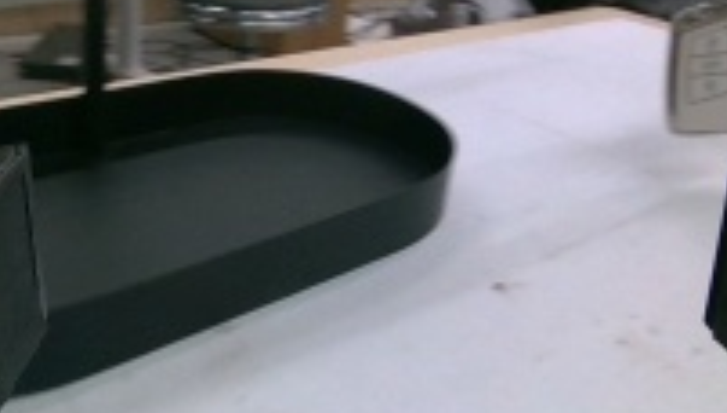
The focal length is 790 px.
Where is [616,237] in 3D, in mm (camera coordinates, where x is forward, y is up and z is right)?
(381, -14, 118)

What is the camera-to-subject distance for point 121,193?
0.356m

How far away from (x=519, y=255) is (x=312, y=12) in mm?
1123

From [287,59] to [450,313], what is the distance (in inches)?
13.92

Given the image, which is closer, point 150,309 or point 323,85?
point 150,309

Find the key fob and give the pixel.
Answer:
(710, 70)

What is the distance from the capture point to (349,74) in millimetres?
542

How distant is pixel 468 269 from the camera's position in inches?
13.34

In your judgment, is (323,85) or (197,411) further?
(323,85)

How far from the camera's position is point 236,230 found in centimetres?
34.2

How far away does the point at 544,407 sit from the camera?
270 mm

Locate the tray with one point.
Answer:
(254, 237)

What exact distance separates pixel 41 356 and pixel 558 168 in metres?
0.300

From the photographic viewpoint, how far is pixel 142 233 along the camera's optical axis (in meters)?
0.328

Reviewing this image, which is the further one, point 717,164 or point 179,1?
point 179,1

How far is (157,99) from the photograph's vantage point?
40.2cm

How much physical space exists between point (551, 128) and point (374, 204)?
8.47 inches

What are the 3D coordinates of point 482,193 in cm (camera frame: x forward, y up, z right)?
(40.5, 0.7, 5.9)

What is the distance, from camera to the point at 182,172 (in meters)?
0.382
